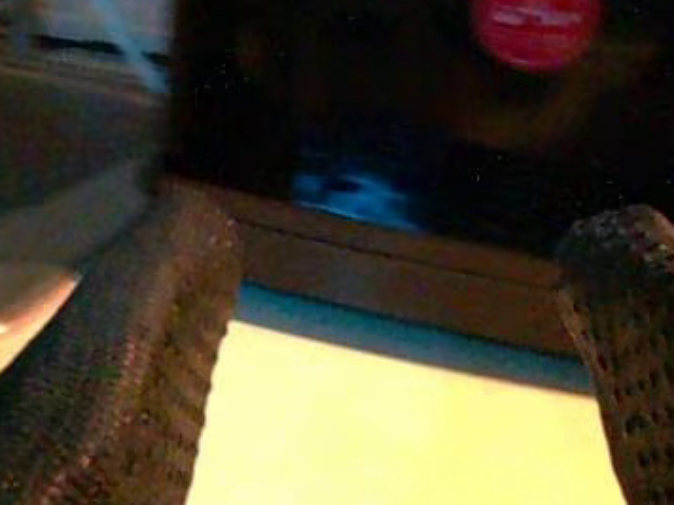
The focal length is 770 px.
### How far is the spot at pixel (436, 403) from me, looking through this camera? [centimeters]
27.4

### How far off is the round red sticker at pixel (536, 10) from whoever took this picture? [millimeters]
295

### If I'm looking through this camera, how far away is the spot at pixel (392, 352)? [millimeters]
297

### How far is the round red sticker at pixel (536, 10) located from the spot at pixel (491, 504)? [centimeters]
18.4

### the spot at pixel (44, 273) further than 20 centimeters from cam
yes

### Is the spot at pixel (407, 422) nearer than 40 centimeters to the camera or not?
yes

